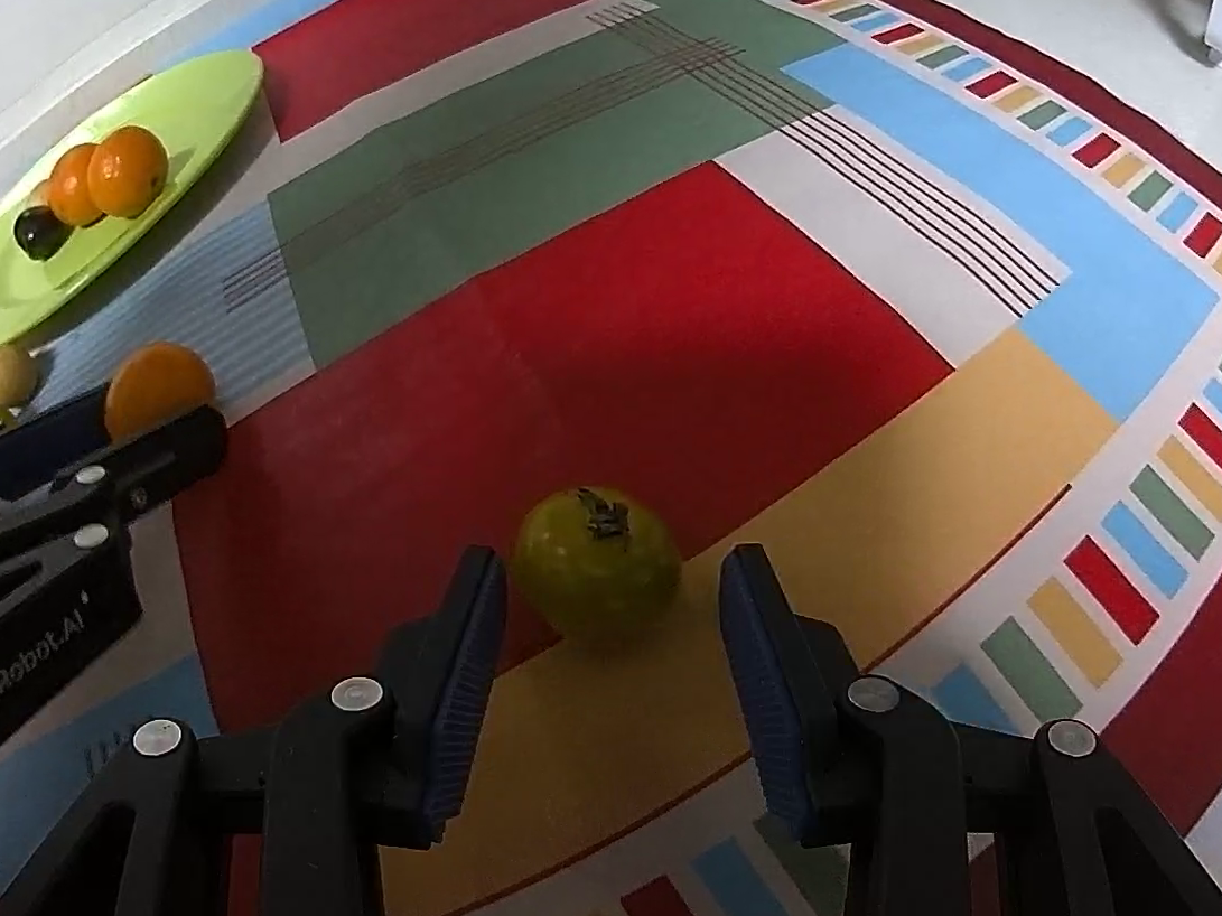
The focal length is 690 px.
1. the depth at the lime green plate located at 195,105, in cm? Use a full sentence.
From where the picture was taken, the lime green plate located at 195,105 is about 29.6 centimetres away.
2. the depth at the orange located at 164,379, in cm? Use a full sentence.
From where the picture was taken, the orange located at 164,379 is about 15.7 centimetres away.
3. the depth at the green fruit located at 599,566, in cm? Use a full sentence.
From where the picture was taken, the green fruit located at 599,566 is about 11.1 centimetres away.
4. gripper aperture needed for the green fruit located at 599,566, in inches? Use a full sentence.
A gripper closing on the green fruit located at 599,566 needs an opening of about 1.0 inches.
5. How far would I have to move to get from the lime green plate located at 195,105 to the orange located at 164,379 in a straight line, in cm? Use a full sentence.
The distance separating the lime green plate located at 195,105 and the orange located at 164,379 is roughly 22.5 centimetres.
